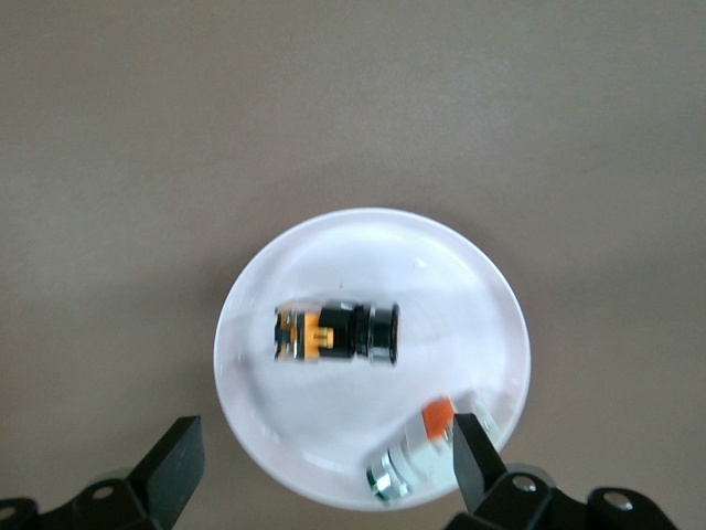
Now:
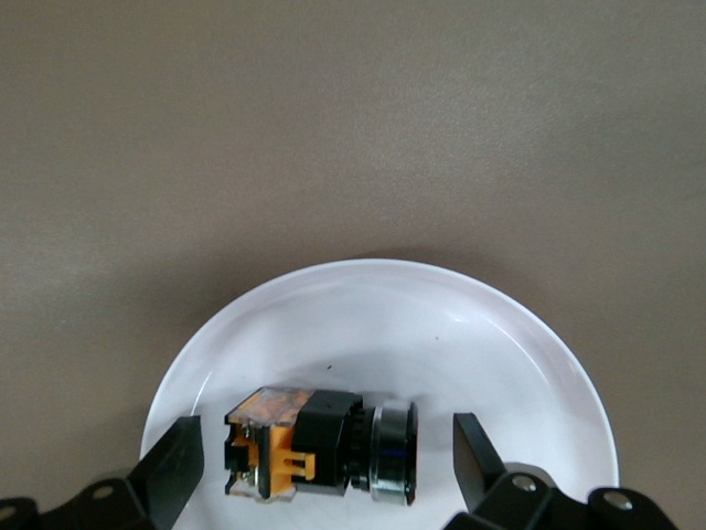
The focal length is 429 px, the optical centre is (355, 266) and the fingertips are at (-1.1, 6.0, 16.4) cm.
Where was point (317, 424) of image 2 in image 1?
[334, 314]
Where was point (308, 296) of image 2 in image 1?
[325, 237]
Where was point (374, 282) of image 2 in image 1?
[371, 226]
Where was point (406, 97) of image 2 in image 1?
[395, 101]
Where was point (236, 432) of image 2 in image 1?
[281, 321]
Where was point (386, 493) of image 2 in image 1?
[378, 358]
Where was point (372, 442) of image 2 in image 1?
[369, 327]
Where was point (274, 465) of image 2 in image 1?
[307, 338]
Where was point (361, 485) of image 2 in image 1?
[362, 353]
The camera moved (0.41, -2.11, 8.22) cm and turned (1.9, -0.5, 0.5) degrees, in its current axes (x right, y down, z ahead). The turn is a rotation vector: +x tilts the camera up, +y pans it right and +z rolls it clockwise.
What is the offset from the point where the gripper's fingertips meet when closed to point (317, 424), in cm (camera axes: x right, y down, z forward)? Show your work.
Same point in image 1: (334, 314)
Lens distortion: small
Without the rotation = (334, 314) rotated by (-1.9, 0.5, -0.5) degrees = (338, 329)
Shift in y = 329 − 424 = -95 px
Pixels from centre = 329 − 266 = 63 px
Depth = (focal length × move down − pixels from centre × move ahead) ÷ shift = (429 × (-2.11) − 63 × 8.22) ÷ (-95) = (-905.19 − 517.86) ÷ (-95) = -1423.05 ÷ (-95) = 15.0 cm
Right of the camera = (x − centre x) × depth ÷ focal length = (317 − 355) × 15.0 ÷ 429 = -1.3 cm
Down from the camera = (y − centre y) × depth ÷ focal length = (424 − 266) × 15.0 ÷ 429 = 5.5 cm
Offset = (right, down, depth) − fingertips = (-1.3, 5.5, 15.0) − (-1.1, 6.0, 16.4) = (-0.2, -0.5, -1.4) cm
Between the fingers? yes
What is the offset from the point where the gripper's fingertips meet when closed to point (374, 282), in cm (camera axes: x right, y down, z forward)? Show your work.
Same point in image 1: (371, 226)
Lens distortion: small
Without the rotation = (371, 226) rotated by (-1.9, 0.5, -0.5) degrees = (374, 240)
Shift in y = 240 − 282 = -42 px
Pixels from centre = 240 − 266 = -26 px
Depth = (focal length × move down − pixels from centre × move ahead) ÷ shift = (429 × (-2.11) − (-26) × 8.22) ÷ (-42) = (-905.19 − (-213.72)) ÷ (-42) = -691.47 ÷ (-42) = 16.5 cm
Right of the camera = (x − centre x) × depth ÷ focal length = (374 − 355) × 16.5 ÷ 429 = 0.7 cm
Down from the camera = (y − centre y) × depth ÷ focal length = (282 − 266) × 16.5 ÷ 429 = 0.6 cm
Offset = (right, down, depth) − fingertips = (0.7, 0.6, 16.5) − (-1.1, 6.0, 16.4) = (1.8, -5.4, 0.1) cm
Between the fingers? no
